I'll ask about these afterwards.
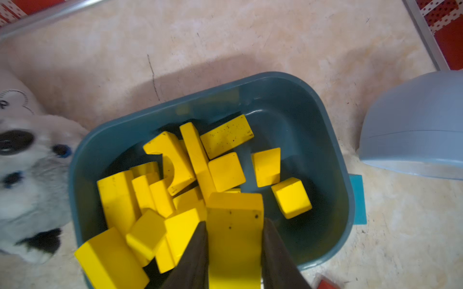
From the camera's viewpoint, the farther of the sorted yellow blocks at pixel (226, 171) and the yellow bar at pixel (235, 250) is the sorted yellow blocks.
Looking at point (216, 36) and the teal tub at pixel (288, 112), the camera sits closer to the teal tub at pixel (288, 112).
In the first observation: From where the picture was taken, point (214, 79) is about 0.223 m away.
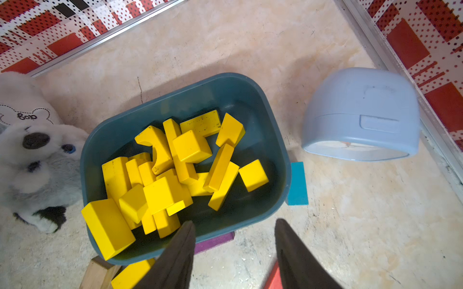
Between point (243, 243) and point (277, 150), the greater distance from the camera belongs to point (243, 243).
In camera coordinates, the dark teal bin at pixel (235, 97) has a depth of 0.234 m.
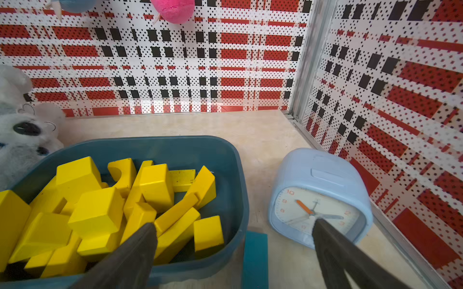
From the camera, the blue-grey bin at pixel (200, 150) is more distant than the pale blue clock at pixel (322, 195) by 0.095 m.
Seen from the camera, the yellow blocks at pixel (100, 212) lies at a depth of 0.146 m.
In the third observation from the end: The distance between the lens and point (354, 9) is 0.227 m.
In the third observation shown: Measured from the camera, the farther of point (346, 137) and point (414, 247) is point (346, 137).
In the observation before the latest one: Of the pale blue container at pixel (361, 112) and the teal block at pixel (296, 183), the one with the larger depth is the teal block.
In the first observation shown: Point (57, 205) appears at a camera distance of 0.149 m.
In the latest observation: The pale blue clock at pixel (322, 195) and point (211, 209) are 0.142 m apart.
